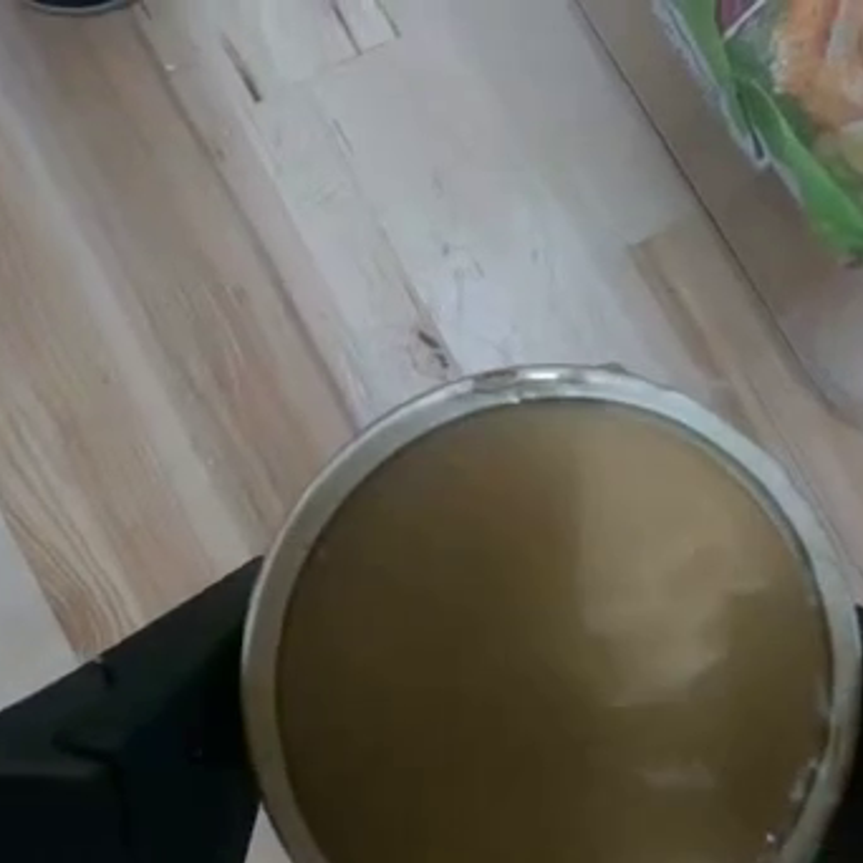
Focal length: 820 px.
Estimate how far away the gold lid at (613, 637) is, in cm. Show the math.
Real span ≈ 5.9 cm
Edges: (243, 637), (859, 637)
Span in pixels = 859 - 243 = 616 px
Depth = focal length * real span / span in pixels = 820 * 5.9 / 616 = 7.9 cm
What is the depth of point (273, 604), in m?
0.077
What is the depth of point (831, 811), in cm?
7.6
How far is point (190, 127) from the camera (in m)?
0.191
